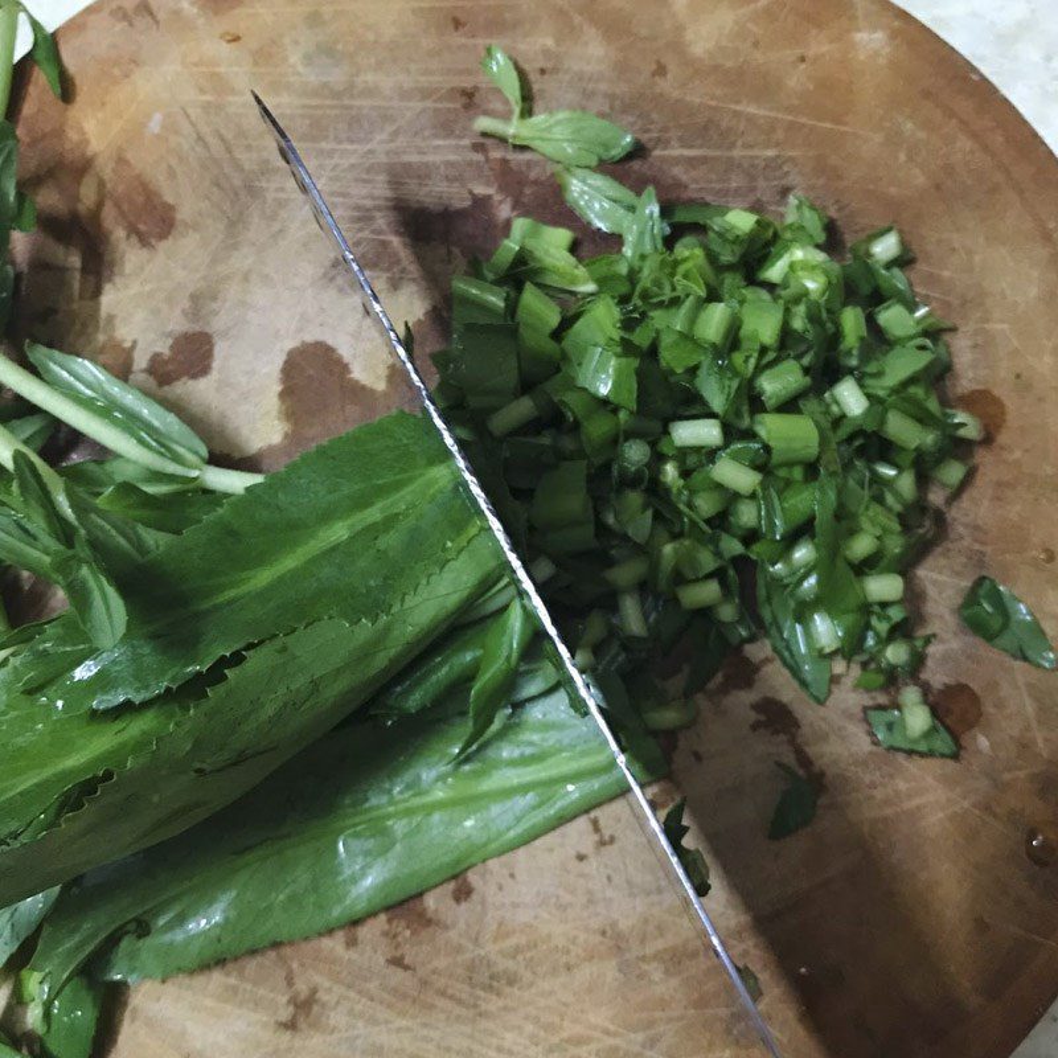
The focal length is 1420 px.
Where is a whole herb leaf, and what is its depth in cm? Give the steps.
Pixel: (335, 840)
Opposite edges: (33, 962), (599, 739)
Size in the image = sqrt((599 - 33)^2 + (962 - 739)^2) = 608 px
Actual size ≈ 12.2 cm
Distance from the camera = focal length * actual size / size in the image = 1420 * 12.2 / 608 = 28.5 cm
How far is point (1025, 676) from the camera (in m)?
0.287
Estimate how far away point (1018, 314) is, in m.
0.296
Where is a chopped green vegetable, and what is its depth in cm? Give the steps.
Pixel: (684, 852)
Opposite edges: (671, 808), (704, 894)
Size in the image = sqrt((704 - 671)^2 + (894 - 808)^2) = 92 px
Actual size ≈ 1.8 cm
Distance from the camera = focal length * actual size / size in the image = 1420 * 1.8 / 92 = 27.8 cm
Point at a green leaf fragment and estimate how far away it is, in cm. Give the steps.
Pixel: (792, 804)
Opposite edges: (780, 840), (800, 774)
Size in the image = sqrt((800 - 780)^2 + (840 - 774)^2) = 69 px
Actual size ≈ 1.4 cm
Distance from the camera = focal length * actual size / size in the image = 1420 * 1.4 / 69 = 28.8 cm
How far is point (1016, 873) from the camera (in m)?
0.279
